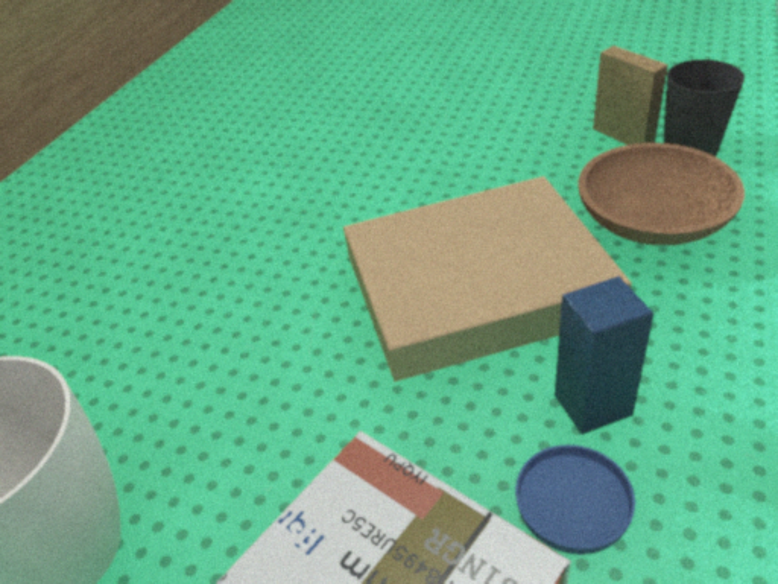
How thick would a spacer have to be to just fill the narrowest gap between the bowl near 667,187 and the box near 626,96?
0.036 meters.

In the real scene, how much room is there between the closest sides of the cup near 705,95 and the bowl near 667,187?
0.025 meters.

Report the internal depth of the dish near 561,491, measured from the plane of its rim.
0.006 meters.

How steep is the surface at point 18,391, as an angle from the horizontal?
88 degrees.

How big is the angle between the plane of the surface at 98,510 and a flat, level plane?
82 degrees.

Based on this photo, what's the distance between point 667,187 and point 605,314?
0.205 meters.

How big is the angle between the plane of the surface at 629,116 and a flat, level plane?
90 degrees.

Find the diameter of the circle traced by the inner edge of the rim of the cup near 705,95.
0.046 meters.

